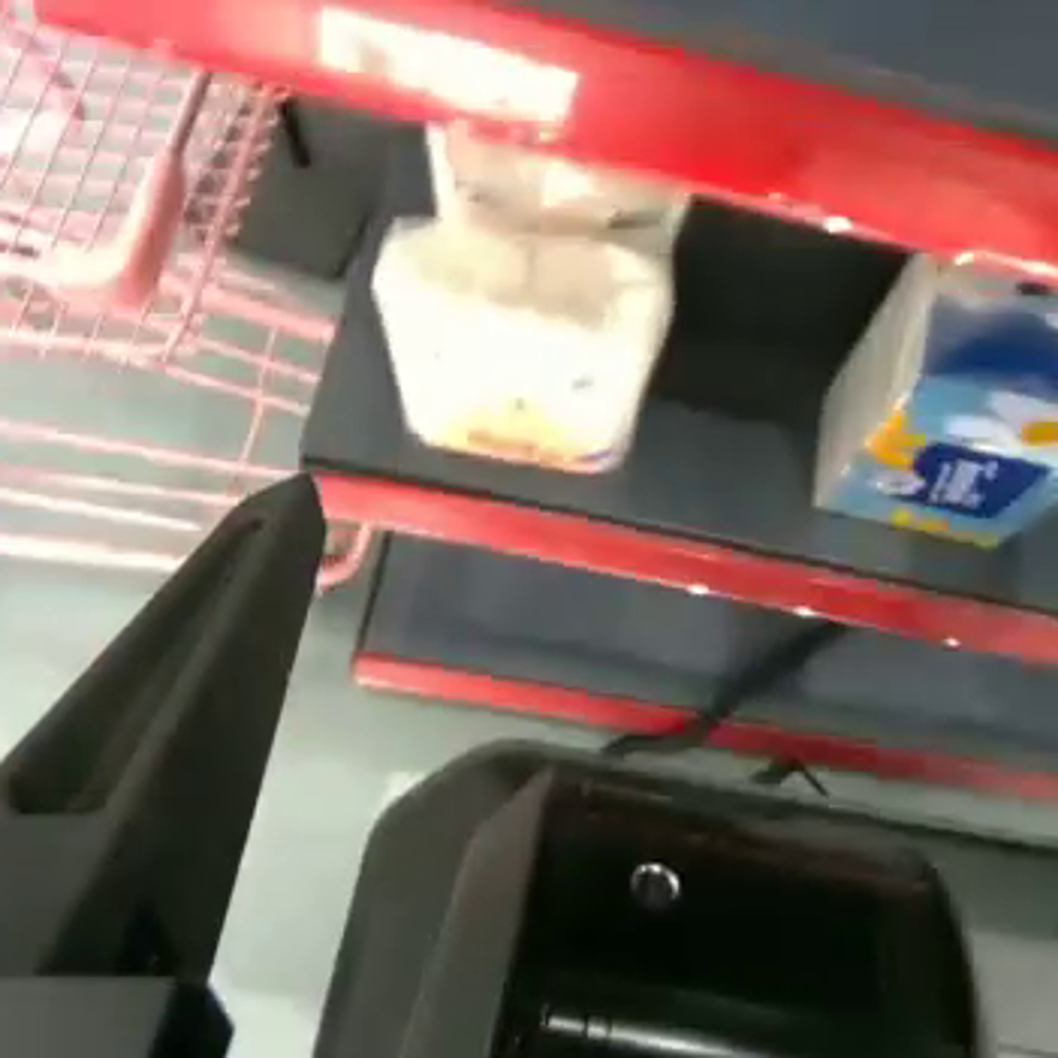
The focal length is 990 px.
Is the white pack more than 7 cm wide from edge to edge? yep
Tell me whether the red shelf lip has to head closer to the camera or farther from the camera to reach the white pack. farther
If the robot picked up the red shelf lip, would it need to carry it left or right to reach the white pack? left
